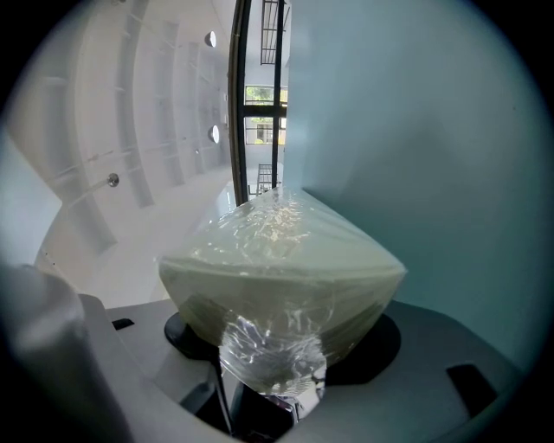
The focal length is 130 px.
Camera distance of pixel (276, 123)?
48.8 centimeters

